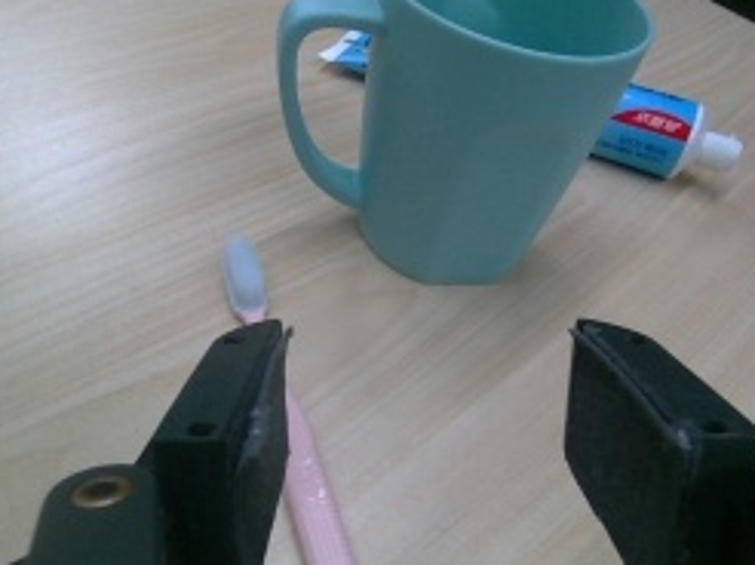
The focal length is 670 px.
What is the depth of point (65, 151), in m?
0.270
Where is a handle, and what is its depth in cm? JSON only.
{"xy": [323, 10], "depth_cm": 19.6}
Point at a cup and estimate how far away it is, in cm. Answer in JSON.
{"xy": [498, 164], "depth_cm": 20.9}
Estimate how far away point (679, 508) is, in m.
0.072
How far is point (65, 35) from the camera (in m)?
0.325
